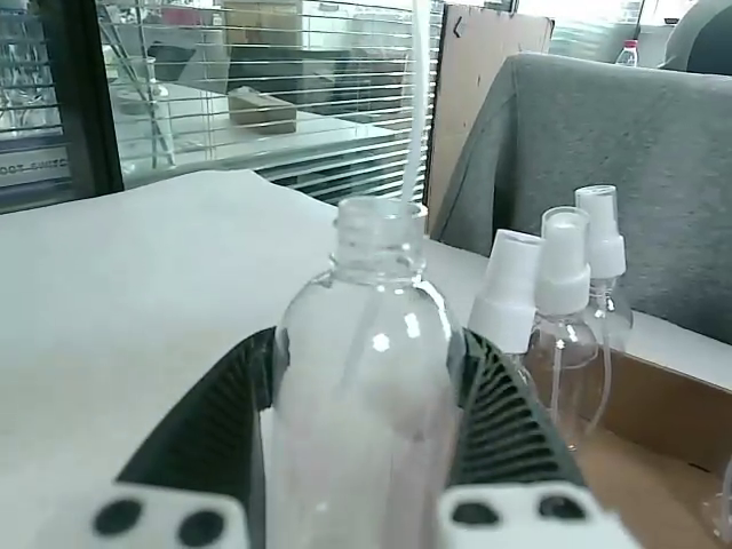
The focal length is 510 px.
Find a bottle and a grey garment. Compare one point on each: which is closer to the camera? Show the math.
Bottle: at (370, 342), depth ≈ 11.4 cm
Grey garment: at (565, 125), depth ≈ 48.9 cm
Compare the depths: 11.4 < 48.9
Answer: bottle
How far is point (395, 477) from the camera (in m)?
0.124
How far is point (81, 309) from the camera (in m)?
0.397
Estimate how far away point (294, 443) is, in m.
0.122
